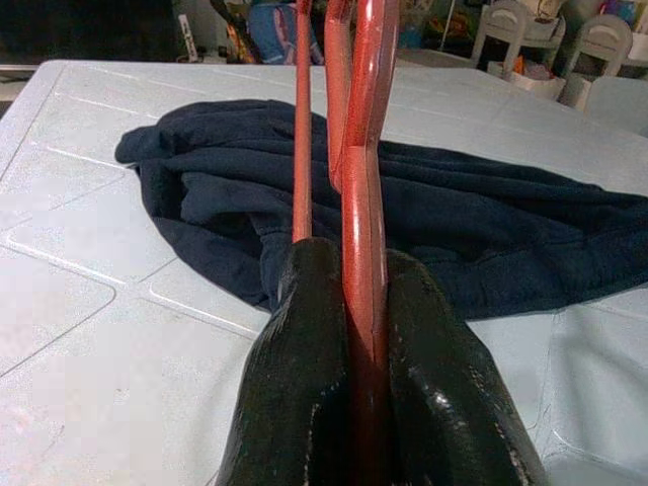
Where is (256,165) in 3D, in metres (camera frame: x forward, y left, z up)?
(0.267, 0.045, 0.050)

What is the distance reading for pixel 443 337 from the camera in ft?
0.205

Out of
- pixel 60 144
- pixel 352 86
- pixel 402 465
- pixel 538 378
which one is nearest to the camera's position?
pixel 402 465

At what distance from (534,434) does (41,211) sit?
13.59 inches

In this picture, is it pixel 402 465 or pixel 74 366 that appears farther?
pixel 74 366

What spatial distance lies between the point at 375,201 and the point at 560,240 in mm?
250

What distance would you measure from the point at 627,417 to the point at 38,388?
0.933ft

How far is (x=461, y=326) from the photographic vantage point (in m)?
0.067

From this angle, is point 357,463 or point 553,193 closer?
point 357,463

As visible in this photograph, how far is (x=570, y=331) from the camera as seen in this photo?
250 millimetres

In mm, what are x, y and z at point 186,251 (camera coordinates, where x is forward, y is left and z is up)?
(257, 87, -6)

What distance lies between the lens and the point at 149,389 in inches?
7.58

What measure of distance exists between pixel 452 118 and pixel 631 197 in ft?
1.063

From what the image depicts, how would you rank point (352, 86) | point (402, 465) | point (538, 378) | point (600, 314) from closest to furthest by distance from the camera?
1. point (402, 465)
2. point (352, 86)
3. point (538, 378)
4. point (600, 314)

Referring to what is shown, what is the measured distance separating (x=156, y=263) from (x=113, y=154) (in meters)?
0.180

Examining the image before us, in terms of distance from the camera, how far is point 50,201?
1.020ft

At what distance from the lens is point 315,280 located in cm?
7.4

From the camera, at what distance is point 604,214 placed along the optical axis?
288mm

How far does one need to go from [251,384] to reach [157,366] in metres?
0.166

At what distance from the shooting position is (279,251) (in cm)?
22.1

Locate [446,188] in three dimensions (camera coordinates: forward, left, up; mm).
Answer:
(282, -82, 37)

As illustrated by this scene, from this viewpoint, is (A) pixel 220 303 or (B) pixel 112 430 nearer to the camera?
(B) pixel 112 430

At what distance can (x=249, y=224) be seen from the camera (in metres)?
0.240
